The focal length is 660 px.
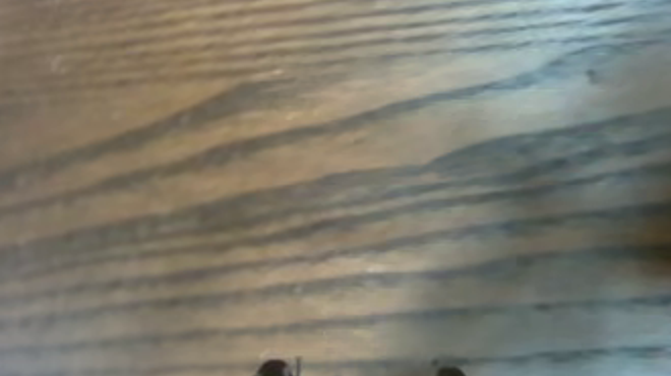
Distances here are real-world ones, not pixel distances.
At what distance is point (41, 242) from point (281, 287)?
77mm

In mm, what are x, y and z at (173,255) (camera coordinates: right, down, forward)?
(-40, 17, 170)

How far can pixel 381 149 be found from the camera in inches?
5.50

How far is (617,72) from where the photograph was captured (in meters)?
0.12

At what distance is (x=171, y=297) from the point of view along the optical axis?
0.566 feet

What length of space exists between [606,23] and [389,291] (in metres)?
0.07

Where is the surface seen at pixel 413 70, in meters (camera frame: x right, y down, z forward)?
(0.016, -0.024, 0.134)

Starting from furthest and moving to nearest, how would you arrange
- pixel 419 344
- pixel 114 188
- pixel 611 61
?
pixel 114 188 → pixel 419 344 → pixel 611 61

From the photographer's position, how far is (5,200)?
0.635 ft

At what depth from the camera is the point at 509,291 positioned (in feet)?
0.44

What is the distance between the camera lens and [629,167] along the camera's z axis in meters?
0.12

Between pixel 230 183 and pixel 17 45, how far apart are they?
75 mm

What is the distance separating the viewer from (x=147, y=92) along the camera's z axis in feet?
0.54

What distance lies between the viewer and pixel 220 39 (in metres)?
0.15

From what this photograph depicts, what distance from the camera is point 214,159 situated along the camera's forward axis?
159mm

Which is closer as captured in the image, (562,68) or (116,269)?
(562,68)

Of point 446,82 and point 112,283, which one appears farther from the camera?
point 112,283

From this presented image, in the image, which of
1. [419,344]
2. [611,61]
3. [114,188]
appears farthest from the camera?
[114,188]

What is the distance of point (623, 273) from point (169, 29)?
0.11 metres

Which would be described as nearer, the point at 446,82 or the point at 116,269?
the point at 446,82

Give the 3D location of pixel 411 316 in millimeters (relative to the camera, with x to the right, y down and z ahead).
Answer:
(17, 28, 144)

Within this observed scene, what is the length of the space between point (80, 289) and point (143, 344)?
2.4 cm

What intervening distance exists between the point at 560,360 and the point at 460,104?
55mm
